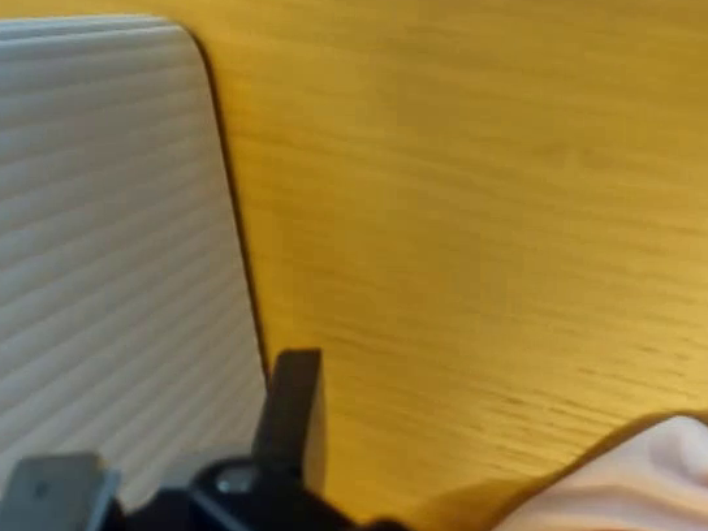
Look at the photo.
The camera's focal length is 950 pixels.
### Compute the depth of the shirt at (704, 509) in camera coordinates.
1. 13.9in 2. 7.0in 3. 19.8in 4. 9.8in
4. 9.8in

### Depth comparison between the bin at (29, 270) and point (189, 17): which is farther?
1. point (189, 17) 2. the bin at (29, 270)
1. point (189, 17)

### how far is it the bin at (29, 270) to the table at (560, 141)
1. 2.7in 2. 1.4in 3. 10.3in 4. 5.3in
4. 5.3in

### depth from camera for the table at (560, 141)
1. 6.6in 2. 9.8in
2. 9.8in

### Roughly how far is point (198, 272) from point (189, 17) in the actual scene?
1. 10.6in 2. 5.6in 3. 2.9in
3. 2.9in

